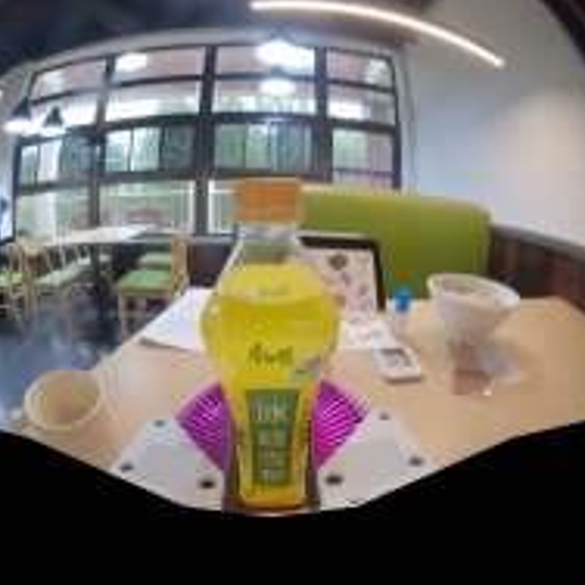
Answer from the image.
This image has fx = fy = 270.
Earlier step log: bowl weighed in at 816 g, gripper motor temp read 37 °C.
Could you tell me how far apart the orange cap seen at 269,203 and the white bowl seen at 474,306 really are?
Approx. 1.3 feet.
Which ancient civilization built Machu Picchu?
The Inca
Is point 116,409 at a shallower depth than the orange cap seen at 269,203? Return a boolean.
False
Depth check: is the white bowl seen at 474,306 in front of the green bench seen at 421,228 from the camera's point of view? Return a boolean.
True
Checking: how far is the pale cup seen at 63,399 from my camera right now?
Approx. 0.6 feet.
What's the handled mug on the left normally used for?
Drinking hot or cold beverages
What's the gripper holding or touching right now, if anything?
It appears to be holding a bottle of yellow drink between its purple fingers.
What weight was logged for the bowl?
816 g
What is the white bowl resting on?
The white bowl is on the light wooden table.
